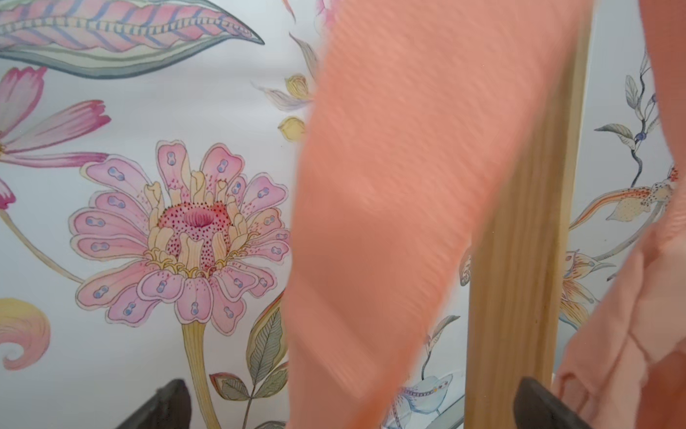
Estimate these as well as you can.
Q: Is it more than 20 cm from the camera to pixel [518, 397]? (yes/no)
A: no
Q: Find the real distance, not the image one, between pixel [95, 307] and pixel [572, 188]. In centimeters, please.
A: ~28.8 cm
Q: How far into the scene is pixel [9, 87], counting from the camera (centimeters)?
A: ~18.2 cm
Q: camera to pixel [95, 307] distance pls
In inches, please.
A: ~8.8 in
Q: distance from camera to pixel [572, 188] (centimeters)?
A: ~15.0 cm
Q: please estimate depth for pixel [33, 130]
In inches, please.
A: ~7.5 in
